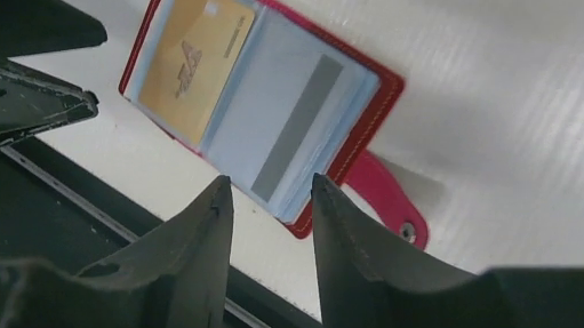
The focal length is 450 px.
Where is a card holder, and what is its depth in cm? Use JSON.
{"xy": [279, 103], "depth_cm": 23.9}
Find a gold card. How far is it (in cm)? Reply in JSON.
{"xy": [208, 25], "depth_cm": 25.6}
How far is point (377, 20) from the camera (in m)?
0.223
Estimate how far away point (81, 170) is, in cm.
32.9
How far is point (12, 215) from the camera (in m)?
0.367
